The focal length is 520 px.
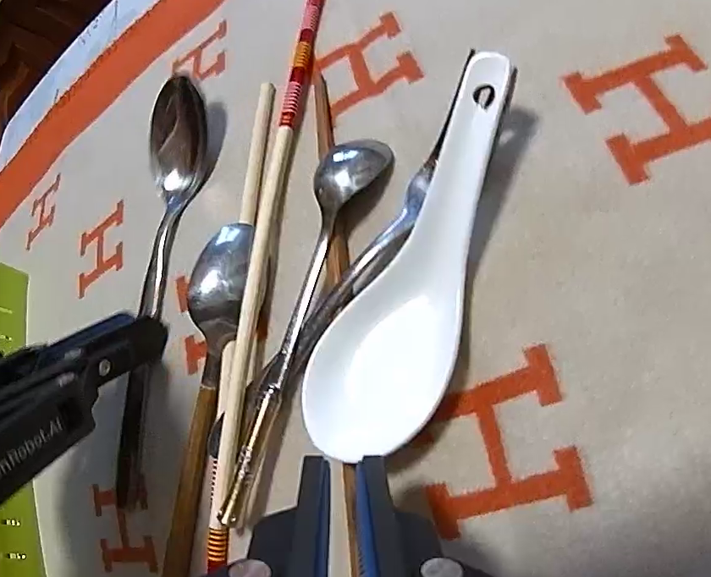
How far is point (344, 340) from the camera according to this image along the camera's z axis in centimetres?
15.2

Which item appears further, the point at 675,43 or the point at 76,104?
the point at 76,104

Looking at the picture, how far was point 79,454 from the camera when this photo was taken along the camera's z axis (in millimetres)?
234

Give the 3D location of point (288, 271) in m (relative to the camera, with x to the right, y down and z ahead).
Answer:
(-0.024, -0.006, 0.185)

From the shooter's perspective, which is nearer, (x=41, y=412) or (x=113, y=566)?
(x=41, y=412)

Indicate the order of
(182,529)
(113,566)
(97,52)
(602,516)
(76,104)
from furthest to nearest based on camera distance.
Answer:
1. (97,52)
2. (76,104)
3. (113,566)
4. (182,529)
5. (602,516)

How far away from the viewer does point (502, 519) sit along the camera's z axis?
124 mm

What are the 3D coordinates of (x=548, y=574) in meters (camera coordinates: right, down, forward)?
(0.051, 0.072, 0.112)

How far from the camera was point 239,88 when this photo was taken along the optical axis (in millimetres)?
235

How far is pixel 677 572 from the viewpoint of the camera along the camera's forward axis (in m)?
0.095

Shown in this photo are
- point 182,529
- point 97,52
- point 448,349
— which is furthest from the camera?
point 97,52

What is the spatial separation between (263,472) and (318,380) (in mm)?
45

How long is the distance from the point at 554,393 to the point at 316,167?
0.388 ft

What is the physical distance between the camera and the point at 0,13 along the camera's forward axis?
0.687 meters

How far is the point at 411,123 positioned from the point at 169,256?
0.125m

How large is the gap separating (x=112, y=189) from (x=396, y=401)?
0.740 feet

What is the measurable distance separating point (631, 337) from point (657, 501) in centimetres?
4.2

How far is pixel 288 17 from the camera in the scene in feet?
0.763

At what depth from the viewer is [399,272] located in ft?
0.498

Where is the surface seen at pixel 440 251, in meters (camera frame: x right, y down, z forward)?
(0.024, -0.011, 0.146)

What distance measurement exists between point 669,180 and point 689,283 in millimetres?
30

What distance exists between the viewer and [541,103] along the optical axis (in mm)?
151

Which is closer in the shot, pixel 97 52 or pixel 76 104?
pixel 76 104
